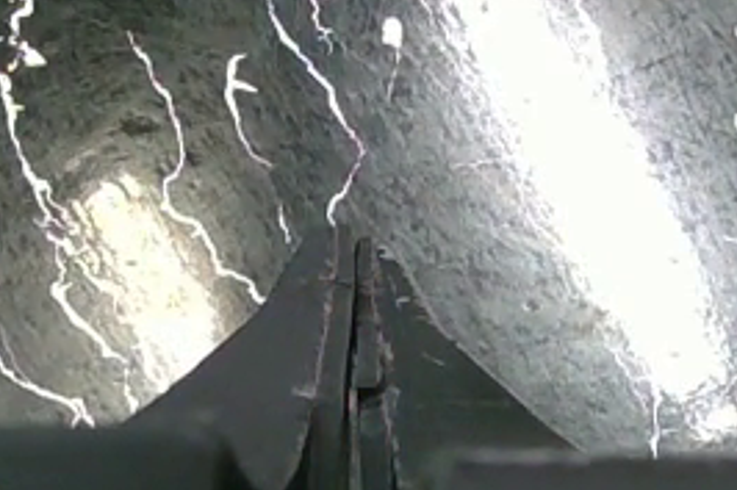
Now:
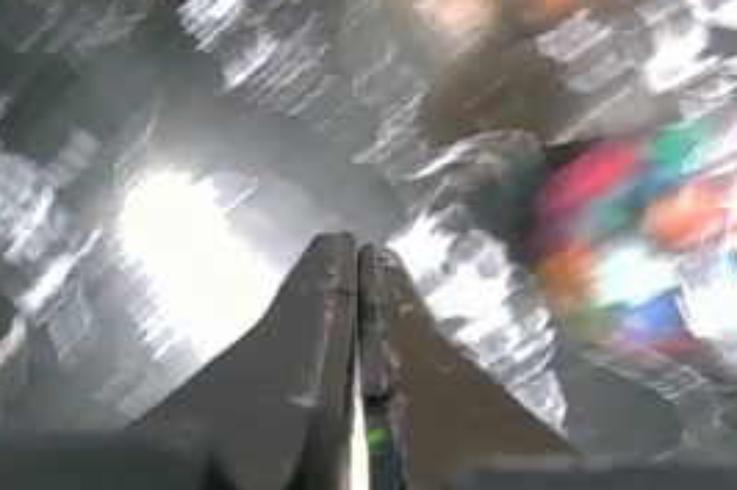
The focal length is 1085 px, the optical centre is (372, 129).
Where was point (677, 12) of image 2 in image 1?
out of view
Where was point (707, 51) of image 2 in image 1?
out of view
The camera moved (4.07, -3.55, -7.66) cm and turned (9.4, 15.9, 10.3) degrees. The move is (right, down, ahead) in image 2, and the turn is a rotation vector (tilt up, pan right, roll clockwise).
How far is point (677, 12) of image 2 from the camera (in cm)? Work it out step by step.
Same point in image 1: out of view, so can't triangulate
Depth ≈ 41.9 cm
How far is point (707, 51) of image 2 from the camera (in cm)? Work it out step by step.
Same point in image 1: out of view, so can't triangulate
Depth ≈ 42.3 cm
